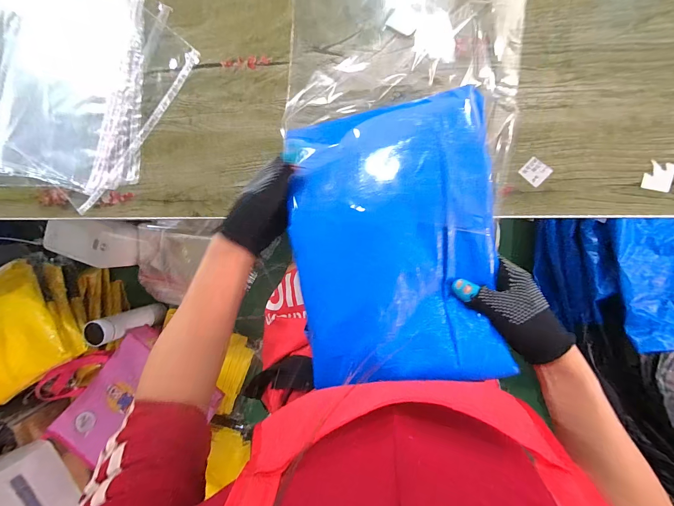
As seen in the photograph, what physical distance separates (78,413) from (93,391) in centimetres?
5.6

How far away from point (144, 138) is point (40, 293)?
1.774 ft

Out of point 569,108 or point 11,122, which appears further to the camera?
point 11,122

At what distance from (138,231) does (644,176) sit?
3.563 ft

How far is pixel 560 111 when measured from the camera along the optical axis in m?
0.380

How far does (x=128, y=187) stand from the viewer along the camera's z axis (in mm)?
471

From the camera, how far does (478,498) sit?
0.200 m

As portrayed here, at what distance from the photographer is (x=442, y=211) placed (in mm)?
324

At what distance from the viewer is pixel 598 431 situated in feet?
1.000

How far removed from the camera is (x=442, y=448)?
0.739ft

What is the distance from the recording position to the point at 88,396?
814 mm

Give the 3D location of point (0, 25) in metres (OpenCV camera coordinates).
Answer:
(-0.538, -0.363, 0.499)

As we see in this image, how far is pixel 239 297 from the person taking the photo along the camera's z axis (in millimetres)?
360

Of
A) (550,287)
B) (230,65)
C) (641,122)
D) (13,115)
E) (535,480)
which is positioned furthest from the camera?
(550,287)

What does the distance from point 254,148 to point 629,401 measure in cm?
84.1

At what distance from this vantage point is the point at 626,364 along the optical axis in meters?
0.612

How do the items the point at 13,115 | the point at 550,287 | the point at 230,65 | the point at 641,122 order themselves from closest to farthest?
the point at 641,122 → the point at 230,65 → the point at 13,115 → the point at 550,287

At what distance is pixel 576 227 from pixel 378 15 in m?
0.606

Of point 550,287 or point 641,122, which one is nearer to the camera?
point 641,122

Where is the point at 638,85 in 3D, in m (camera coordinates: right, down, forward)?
(0.355, -0.197, 0.367)

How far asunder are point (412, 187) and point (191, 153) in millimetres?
325

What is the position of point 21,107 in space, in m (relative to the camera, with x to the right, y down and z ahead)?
(-0.509, -0.235, 0.502)

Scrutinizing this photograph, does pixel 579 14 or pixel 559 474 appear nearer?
pixel 559 474
